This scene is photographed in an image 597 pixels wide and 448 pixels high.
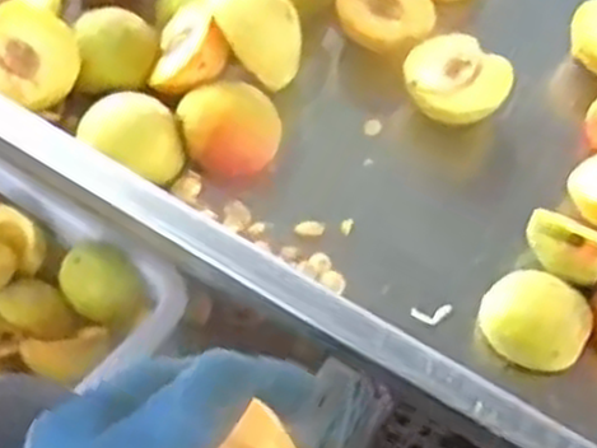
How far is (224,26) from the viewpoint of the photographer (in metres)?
0.546

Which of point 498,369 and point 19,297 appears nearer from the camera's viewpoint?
point 498,369

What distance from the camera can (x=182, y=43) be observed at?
561 mm

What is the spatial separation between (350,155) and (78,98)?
0.531ft

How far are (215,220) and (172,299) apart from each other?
0.149 metres

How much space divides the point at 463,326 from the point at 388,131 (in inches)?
5.49

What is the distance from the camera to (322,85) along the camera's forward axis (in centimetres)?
59.6

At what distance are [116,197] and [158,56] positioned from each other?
0.110 metres

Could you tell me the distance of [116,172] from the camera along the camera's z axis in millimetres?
511

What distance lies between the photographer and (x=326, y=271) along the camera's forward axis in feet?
1.674

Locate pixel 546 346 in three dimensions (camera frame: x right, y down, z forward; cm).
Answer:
(12.2, 6.1, 47.9)

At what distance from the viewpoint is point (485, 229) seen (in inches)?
21.46

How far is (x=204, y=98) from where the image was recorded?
1.791 ft

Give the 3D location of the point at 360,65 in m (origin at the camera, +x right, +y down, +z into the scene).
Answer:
(0.038, -0.098, 0.606)

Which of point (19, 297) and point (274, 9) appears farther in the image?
point (19, 297)

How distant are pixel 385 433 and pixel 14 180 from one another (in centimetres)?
42.4

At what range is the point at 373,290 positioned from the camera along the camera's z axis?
51.0cm

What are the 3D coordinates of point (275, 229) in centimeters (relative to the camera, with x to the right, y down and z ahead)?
(-1.2, 0.3, 52.4)

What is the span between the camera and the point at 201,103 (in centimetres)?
54.6

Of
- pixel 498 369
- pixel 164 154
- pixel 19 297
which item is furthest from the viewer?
pixel 19 297

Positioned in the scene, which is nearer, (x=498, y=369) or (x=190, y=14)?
(x=498, y=369)

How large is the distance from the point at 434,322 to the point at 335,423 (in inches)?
6.84

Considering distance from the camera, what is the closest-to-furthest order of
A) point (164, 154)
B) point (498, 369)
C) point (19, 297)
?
point (498, 369) → point (164, 154) → point (19, 297)
